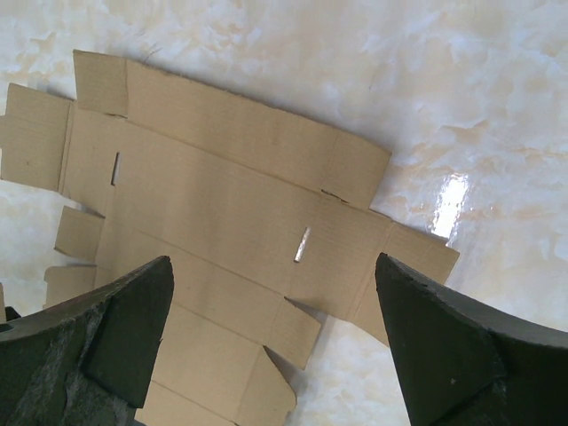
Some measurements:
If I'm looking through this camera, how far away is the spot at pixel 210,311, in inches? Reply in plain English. The estimated depth of the spot at pixel 210,311 from the camera is 12 inches.
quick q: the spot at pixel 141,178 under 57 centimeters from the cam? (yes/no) yes
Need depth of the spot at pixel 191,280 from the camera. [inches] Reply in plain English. The distance from the camera to the spot at pixel 191,280 is 12 inches.
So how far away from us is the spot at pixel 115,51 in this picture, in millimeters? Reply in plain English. The spot at pixel 115,51 sits 284 millimeters from the camera.
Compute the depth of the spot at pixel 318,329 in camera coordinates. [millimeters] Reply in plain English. The spot at pixel 318,329 is at a depth of 266 millimeters.
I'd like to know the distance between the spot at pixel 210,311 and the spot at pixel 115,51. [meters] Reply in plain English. Straight-line distance, the spot at pixel 210,311 to the spot at pixel 115,51: 0.23 meters.
